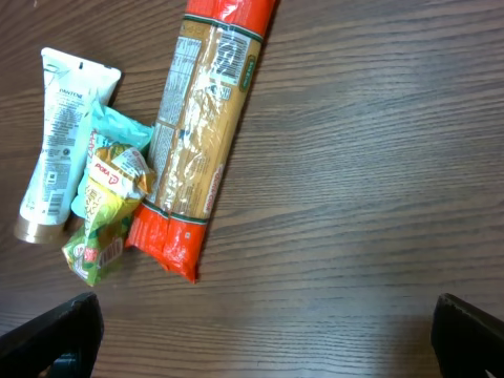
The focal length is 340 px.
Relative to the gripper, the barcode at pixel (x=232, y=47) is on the left.
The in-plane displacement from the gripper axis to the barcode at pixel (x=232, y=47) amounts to 3 centimetres to the left and 6 centimetres up.
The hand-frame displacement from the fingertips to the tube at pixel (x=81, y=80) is 20 centimetres to the left, 3 centimetres up and 30 centimetres forward.
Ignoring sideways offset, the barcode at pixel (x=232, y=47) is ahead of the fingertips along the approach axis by 25 centimetres.
